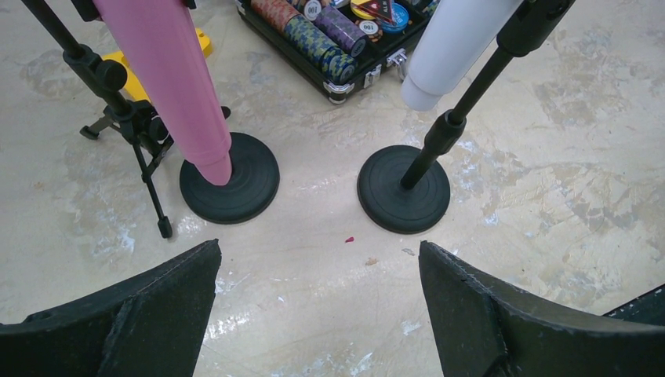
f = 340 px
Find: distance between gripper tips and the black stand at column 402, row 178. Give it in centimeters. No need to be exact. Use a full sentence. Right now, the black stand at column 402, row 178 is 25cm from the gripper tips.
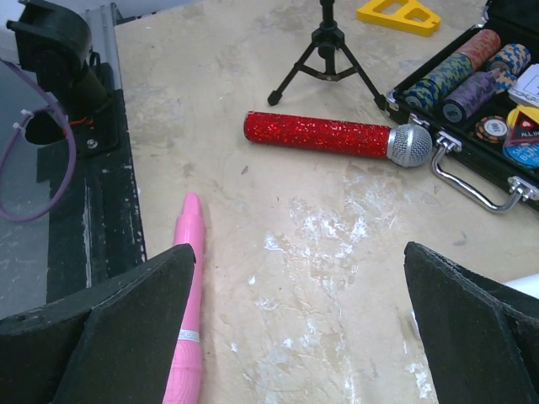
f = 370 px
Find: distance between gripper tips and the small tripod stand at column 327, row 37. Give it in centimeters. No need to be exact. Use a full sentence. Right now, the small tripod stand at column 327, row 37 is 40cm from the gripper tips.
